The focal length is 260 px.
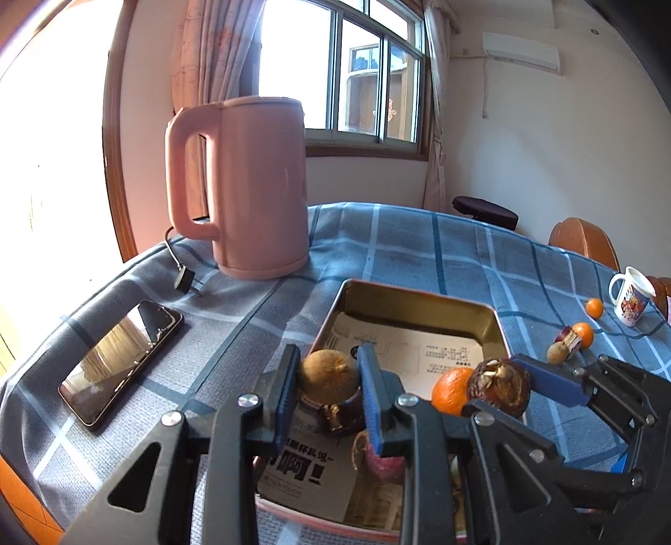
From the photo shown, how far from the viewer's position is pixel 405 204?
2036mm

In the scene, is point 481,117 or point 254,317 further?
point 481,117

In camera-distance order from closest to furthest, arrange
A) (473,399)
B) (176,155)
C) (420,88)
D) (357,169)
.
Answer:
(473,399) → (176,155) → (357,169) → (420,88)

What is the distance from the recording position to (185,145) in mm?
216

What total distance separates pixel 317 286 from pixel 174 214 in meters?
0.189

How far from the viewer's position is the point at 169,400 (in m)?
0.155

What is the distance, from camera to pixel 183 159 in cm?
22.1

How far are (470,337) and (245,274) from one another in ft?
0.893

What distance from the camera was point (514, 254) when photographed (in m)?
0.355

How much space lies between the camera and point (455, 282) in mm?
324

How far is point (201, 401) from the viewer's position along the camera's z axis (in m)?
0.156

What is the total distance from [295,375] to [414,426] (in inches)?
2.13

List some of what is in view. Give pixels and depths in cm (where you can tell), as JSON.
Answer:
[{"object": "phone", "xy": [122, 361], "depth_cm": 17.4}, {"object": "gold metal tray", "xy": [420, 296], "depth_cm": 22.4}, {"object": "mug", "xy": [631, 302]}, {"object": "pink kettle", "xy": [248, 189], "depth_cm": 27.1}, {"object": "round brown fruit", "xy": [327, 375], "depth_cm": 9.9}]

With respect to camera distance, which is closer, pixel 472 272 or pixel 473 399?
pixel 473 399

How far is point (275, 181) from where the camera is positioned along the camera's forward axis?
0.927 feet

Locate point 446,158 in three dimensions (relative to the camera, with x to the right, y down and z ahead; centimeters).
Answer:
(118.7, -129.4, 214.8)

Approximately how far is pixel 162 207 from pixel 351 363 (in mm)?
975

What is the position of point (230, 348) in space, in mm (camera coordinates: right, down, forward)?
(-83, 53, 204)
